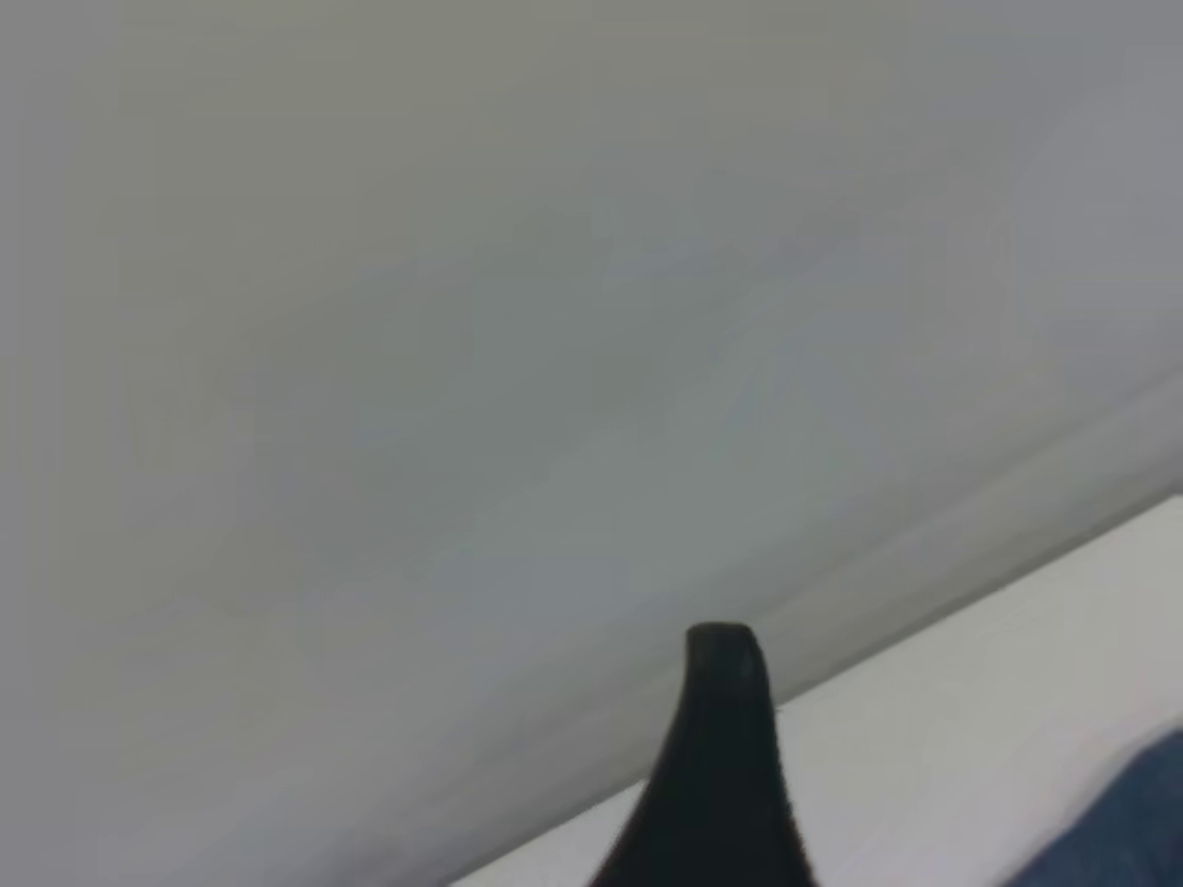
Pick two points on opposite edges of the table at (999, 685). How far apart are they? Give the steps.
True size ≈ 16.4 cm
Edge pixels: (960, 612), (1070, 819)
Apparent size = √((1070 - 960)² + (819 - 612)²) = 234 px
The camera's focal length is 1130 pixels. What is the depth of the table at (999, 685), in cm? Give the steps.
Depth = focal length · true size / apparent size = 1130 · 16.4 / 234 = 79.2 cm
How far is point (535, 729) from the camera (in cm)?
82.3
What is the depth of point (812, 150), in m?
0.62
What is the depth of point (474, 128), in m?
0.55
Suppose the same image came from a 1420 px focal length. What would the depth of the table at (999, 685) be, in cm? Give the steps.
Depth = focal length · true size / apparent size = 1420 · 16.4 / 234 = 99.5 cm
